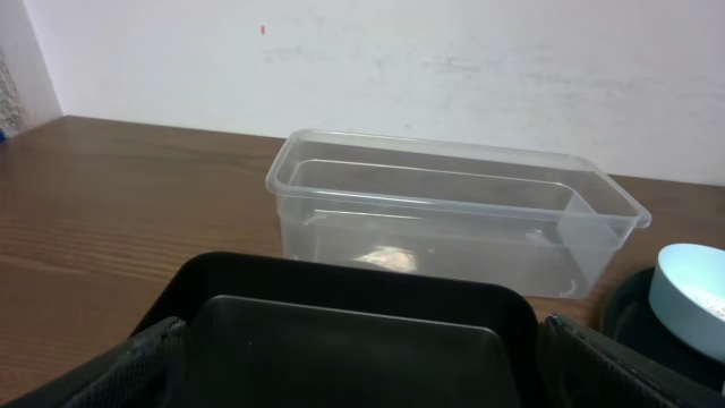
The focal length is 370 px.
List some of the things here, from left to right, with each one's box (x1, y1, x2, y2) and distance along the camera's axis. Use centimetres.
black plastic tray: [135, 253, 546, 407], 28.5 cm
clear plastic container: [266, 130, 651, 298], 29.4 cm
black round plate: [602, 267, 725, 392], 32.4 cm
light blue bowl: [649, 244, 725, 363], 34.8 cm

